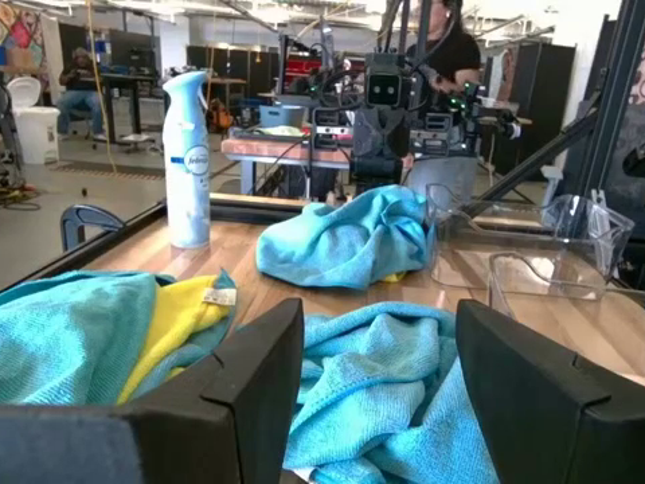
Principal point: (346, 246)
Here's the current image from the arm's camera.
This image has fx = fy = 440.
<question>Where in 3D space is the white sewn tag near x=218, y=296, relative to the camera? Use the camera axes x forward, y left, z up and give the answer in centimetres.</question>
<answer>43.2, 12.7, -5.0</answer>
